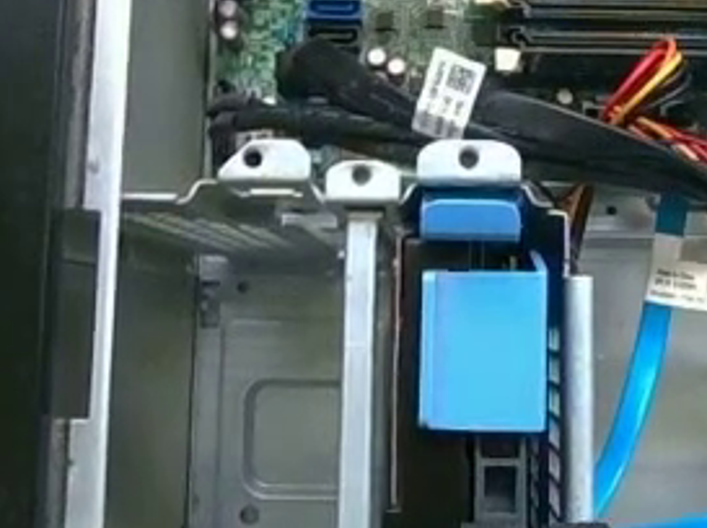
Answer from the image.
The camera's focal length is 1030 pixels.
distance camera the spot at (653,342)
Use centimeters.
26.7 centimeters.
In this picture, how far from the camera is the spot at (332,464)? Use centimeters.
32.5 centimeters.
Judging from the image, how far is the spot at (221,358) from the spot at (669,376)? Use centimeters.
14.0 centimeters.
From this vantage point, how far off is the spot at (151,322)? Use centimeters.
27.8 centimeters.
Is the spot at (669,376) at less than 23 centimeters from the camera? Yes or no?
No.
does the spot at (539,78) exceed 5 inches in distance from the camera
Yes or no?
Yes.
